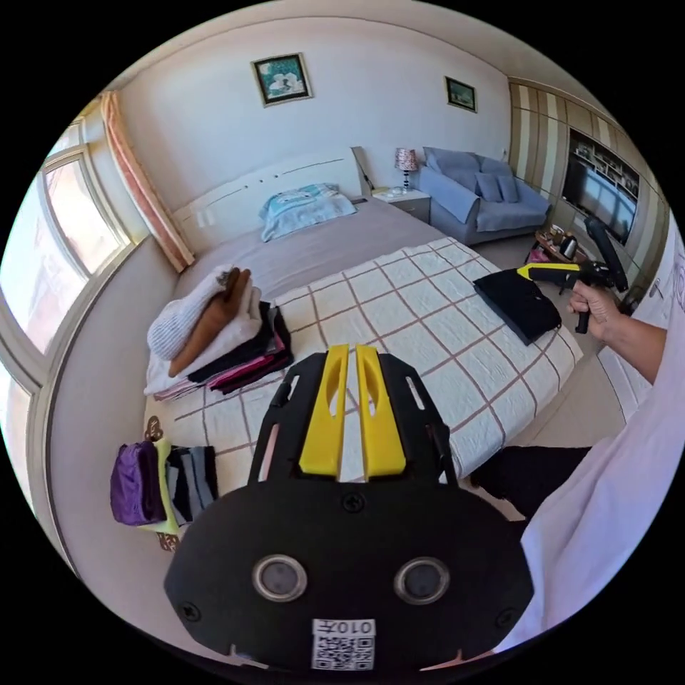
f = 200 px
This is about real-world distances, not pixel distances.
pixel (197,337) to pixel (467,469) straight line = 858 mm
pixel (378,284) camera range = 893 mm
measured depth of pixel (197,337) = 465 mm
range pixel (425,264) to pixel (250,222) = 1827 mm
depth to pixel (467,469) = 456 mm
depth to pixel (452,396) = 565 mm
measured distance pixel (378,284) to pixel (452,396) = 586 mm
